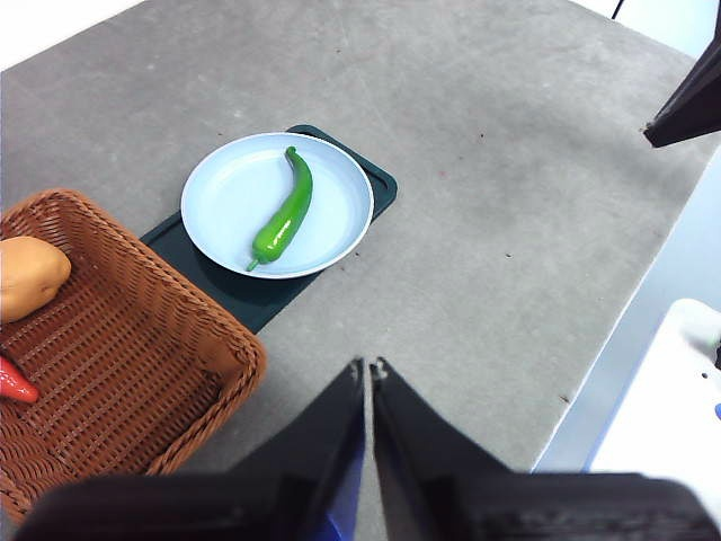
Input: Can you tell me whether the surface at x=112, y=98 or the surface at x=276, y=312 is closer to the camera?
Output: surface at x=276, y=312
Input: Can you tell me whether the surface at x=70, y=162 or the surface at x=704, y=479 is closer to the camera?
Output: surface at x=704, y=479
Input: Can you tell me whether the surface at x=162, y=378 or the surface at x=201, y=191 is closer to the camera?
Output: surface at x=162, y=378
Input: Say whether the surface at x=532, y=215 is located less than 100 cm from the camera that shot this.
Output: Yes
